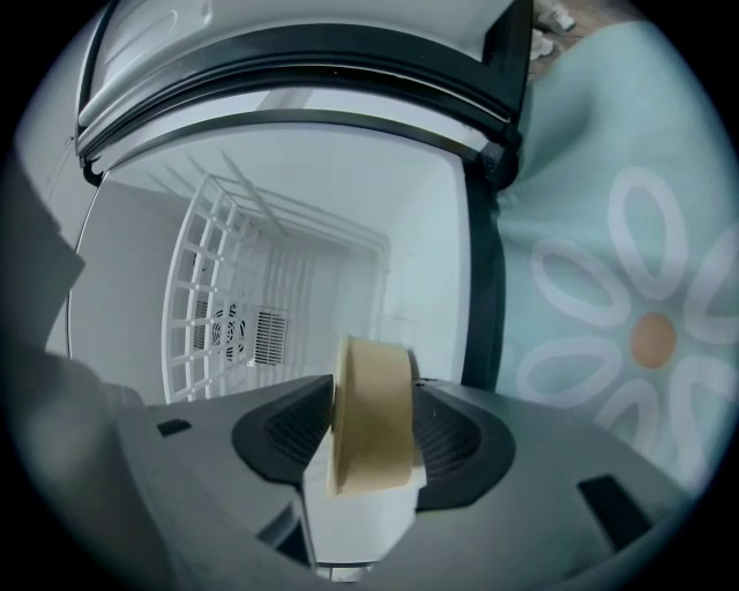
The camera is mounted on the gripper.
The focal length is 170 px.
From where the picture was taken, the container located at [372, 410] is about 3.5 inches away.
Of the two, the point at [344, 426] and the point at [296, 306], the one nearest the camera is the point at [344, 426].
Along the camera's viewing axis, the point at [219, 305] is 9.9 inches out.
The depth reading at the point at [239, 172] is 4.6 inches.
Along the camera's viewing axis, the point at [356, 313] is 11.3 inches out.
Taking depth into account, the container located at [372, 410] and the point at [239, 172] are 8.4 inches apart.
